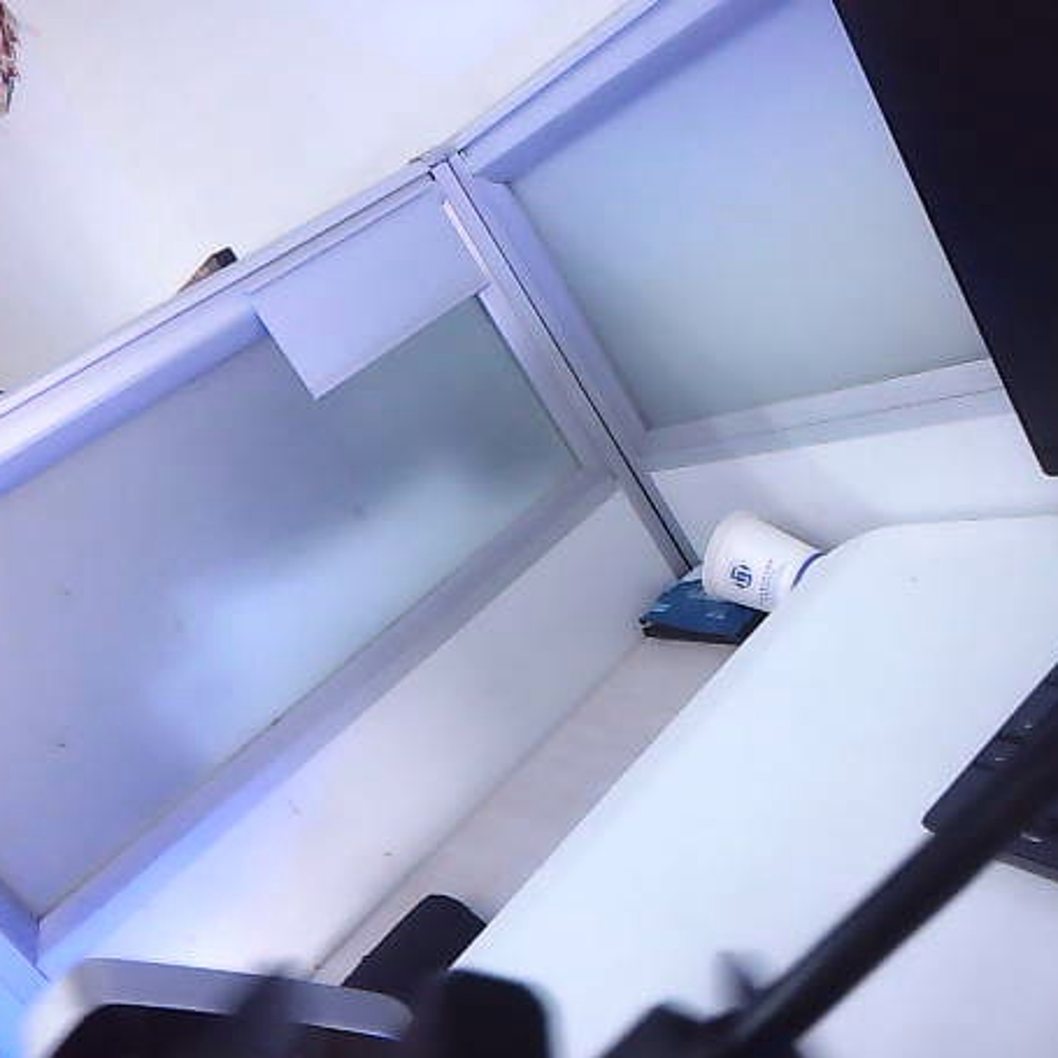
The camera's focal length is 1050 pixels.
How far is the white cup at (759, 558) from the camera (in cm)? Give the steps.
Real size ~ 6.7 cm
Edge pixels: (738, 602), (776, 525)
Size in the image = sqrt((776 - 738)**2 + (602 - 525)**2) = 86 px
Distance from the camera = focal length * real size / size in the image = 1050 * 6.7 / 86 = 81.8 cm
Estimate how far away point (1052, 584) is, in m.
0.60
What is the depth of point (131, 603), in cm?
73.2
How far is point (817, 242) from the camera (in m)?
0.69
